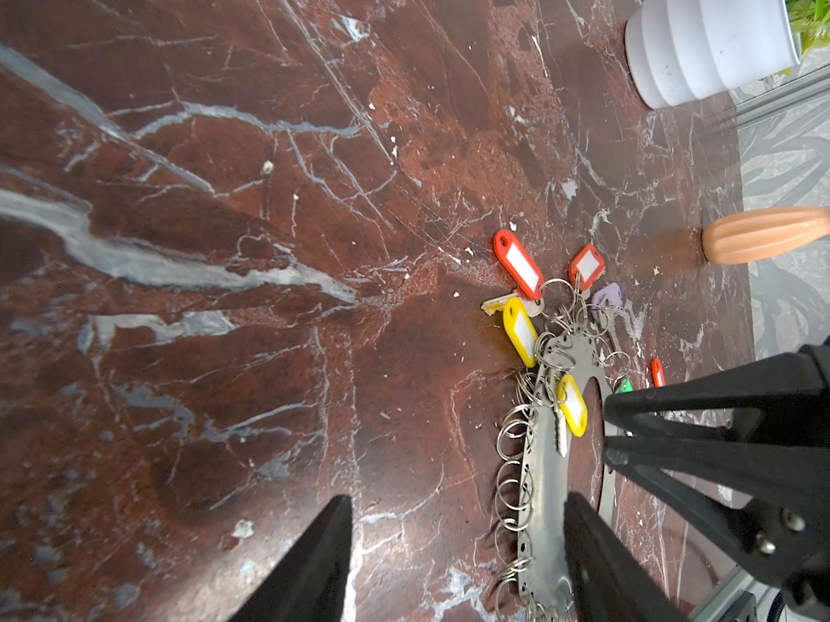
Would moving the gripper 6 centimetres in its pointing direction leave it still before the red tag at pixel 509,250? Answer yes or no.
Yes.
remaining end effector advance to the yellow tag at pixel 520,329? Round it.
Around 12 centimetres.
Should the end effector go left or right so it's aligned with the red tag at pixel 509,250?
Right.
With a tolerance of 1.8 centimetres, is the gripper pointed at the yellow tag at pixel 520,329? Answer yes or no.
No.
